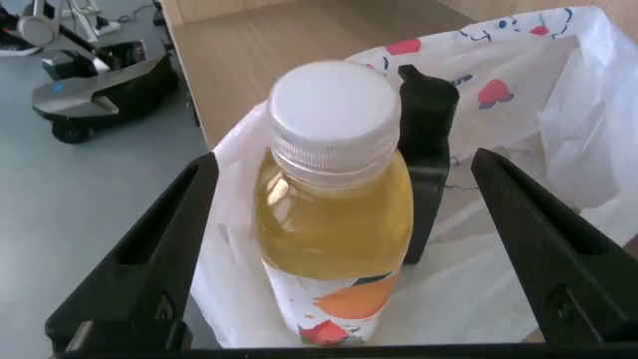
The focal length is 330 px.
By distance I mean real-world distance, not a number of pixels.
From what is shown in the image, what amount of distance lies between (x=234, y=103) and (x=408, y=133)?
0.904 ft

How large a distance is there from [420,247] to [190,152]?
135.3 cm

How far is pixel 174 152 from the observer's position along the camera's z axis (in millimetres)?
1431

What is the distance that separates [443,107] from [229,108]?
28.8cm

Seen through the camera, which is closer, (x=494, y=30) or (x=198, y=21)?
(x=494, y=30)

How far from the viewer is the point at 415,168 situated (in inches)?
8.16

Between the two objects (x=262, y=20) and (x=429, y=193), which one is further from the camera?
(x=262, y=20)

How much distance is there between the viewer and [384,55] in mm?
241

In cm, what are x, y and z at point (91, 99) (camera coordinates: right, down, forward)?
(-99.4, -34.5, 141.0)

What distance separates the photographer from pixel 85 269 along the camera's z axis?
102.4cm

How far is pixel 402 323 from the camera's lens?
0.226m

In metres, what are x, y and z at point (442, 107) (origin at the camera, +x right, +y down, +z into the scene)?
(0.074, -0.042, 0.191)

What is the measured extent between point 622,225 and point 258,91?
1.295ft

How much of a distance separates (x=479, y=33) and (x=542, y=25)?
0.140 feet

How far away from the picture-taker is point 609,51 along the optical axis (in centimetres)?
21.4

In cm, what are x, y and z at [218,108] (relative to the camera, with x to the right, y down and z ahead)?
(-12.4, -8.7, 40.6)

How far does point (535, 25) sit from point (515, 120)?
0.077 meters

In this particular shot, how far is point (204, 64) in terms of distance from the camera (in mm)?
493

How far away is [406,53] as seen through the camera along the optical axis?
0.800 ft

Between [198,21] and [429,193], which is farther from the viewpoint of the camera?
[198,21]

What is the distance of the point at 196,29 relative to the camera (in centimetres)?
58.7
